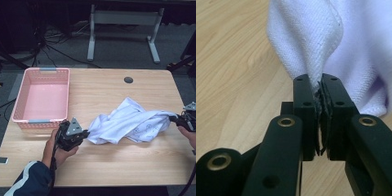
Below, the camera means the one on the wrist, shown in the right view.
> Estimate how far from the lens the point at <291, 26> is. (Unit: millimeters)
approx. 121 millimeters
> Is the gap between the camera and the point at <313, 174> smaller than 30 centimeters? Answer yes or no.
yes
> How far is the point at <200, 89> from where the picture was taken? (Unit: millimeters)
approx. 209 millimeters
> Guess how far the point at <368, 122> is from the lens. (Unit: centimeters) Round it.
approx. 7 centimeters
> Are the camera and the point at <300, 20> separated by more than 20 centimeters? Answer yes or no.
no
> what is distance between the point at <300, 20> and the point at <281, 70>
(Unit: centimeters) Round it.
approx. 10 centimeters
